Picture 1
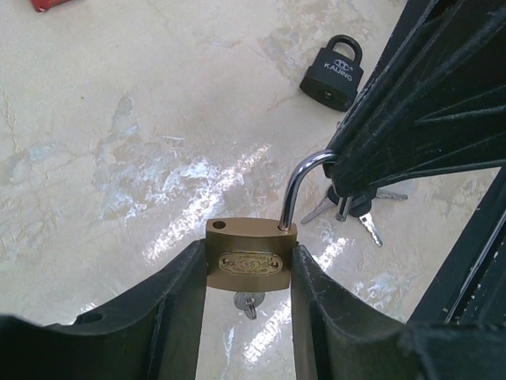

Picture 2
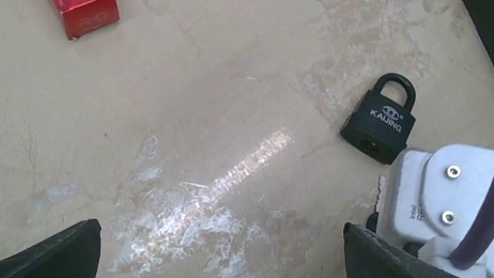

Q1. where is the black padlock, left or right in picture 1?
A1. right

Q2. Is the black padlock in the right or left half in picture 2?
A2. right

